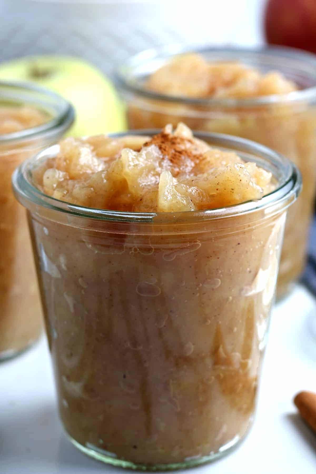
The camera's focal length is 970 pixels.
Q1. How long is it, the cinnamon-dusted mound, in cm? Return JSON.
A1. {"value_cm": 8.1}

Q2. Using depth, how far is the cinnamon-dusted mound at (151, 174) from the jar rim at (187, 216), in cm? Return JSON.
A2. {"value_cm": 2.8}

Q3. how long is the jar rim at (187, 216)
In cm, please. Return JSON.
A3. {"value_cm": 10.1}

